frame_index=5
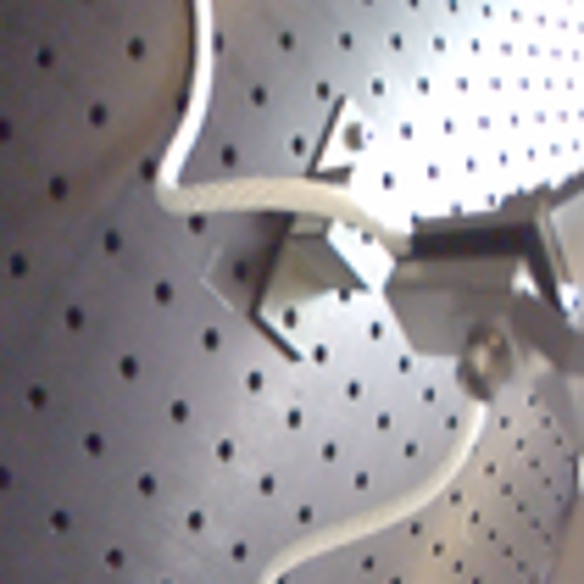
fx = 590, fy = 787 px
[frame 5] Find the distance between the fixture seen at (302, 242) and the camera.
0.240 metres

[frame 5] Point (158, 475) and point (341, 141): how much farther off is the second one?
0.046 metres

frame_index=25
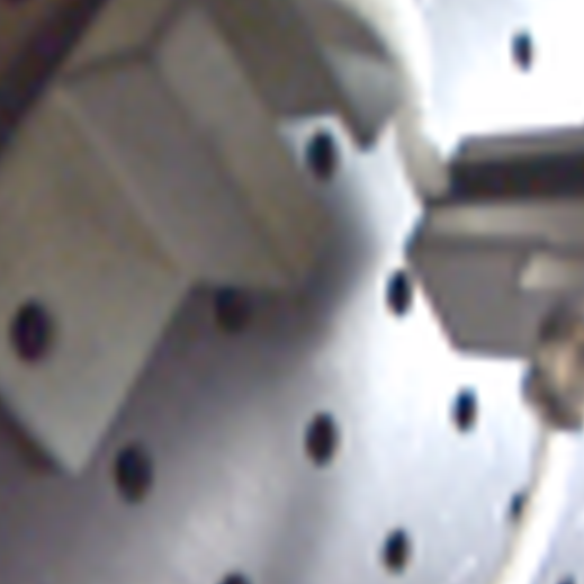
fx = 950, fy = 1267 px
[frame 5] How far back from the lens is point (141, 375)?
0.212 metres

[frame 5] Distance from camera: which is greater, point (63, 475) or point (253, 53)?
Point (253, 53)

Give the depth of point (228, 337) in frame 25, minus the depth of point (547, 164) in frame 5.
-0.237 metres

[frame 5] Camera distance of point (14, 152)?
0.181 metres

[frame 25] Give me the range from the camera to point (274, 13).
0.118 metres

